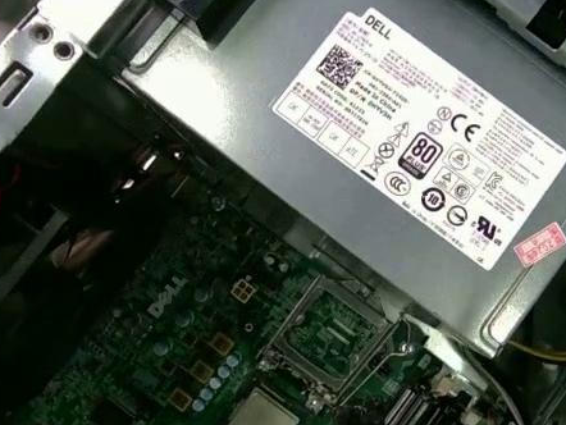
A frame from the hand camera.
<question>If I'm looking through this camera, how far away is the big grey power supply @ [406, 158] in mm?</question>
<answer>145 mm</answer>
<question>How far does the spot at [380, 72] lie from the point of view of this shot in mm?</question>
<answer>147 mm</answer>
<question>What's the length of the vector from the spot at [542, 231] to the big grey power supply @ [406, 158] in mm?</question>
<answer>45 mm</answer>
